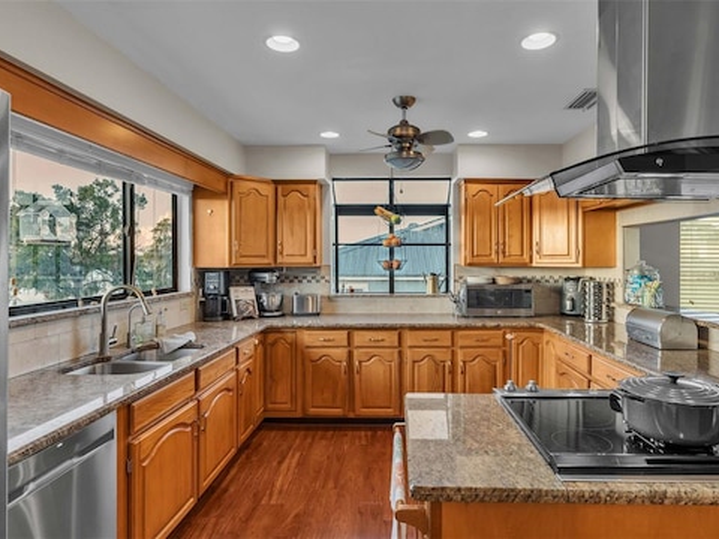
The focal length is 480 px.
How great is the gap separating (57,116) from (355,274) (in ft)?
10.6

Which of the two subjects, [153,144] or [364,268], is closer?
[153,144]

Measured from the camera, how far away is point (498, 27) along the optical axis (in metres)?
2.29

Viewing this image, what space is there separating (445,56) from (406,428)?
204cm

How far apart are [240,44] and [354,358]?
8.44ft

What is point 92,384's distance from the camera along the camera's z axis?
2080 mm

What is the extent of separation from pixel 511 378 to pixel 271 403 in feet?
6.72

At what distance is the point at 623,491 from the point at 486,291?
3315 millimetres

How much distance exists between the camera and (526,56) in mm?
2587

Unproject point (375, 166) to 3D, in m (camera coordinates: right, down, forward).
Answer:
(0.17, -1.05, 4.94)

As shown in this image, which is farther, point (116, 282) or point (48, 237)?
point (116, 282)

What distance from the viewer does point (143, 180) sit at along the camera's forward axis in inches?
132

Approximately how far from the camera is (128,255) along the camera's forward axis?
3.39m

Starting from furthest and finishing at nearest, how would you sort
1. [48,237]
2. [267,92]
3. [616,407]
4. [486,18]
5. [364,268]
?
[364,268] > [267,92] > [48,237] > [486,18] > [616,407]

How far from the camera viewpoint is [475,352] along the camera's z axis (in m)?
4.07

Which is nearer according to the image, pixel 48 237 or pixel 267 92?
pixel 48 237

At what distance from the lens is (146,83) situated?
288 centimetres

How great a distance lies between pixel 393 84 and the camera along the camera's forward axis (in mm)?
3030

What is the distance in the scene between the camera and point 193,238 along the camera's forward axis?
4.28 meters

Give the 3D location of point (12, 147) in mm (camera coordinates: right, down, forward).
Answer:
(-1593, -563, 2302)

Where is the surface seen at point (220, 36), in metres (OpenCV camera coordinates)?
(-0.69, -1.16, 2.44)

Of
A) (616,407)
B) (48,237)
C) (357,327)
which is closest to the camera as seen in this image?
(616,407)

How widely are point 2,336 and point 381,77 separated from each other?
8.18 feet
